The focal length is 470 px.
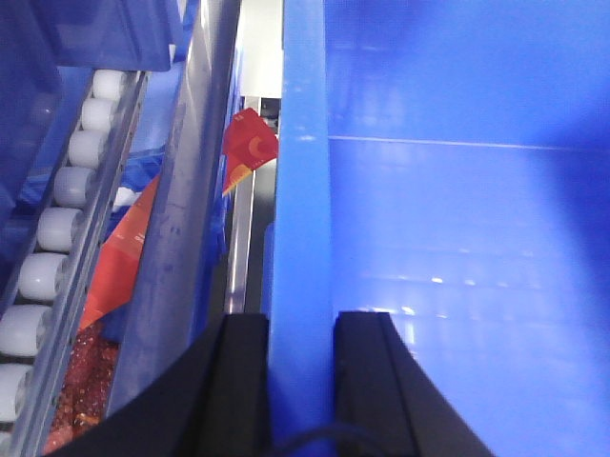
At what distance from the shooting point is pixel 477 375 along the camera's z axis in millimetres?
257

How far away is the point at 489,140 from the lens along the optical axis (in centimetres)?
33.3

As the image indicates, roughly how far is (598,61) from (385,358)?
284mm

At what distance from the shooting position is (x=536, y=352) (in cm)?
27.0

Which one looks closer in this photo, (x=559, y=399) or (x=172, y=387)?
(x=172, y=387)

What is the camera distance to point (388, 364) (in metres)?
0.09

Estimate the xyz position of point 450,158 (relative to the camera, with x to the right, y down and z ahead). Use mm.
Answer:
(109, -34, 328)

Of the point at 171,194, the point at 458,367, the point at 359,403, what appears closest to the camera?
the point at 359,403

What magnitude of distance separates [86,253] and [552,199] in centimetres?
33.0

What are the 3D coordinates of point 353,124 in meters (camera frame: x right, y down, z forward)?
(0.043, -0.060, 0.339)

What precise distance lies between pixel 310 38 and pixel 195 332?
0.18 meters

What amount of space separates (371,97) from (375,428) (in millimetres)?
268

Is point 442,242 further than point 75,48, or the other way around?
point 75,48

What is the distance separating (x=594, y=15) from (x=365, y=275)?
0.651 ft

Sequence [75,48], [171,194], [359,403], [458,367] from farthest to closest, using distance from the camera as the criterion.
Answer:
[75,48]
[171,194]
[458,367]
[359,403]

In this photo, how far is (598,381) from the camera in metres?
0.28

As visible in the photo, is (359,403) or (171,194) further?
(171,194)

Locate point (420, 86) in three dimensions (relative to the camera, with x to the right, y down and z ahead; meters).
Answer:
(0.082, -0.078, 0.303)

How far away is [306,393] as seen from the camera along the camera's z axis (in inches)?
3.88

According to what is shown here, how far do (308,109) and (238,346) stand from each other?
7.8 centimetres

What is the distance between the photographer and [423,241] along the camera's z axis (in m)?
0.30

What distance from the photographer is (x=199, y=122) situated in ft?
1.20

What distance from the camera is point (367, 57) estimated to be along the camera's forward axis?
0.30 m
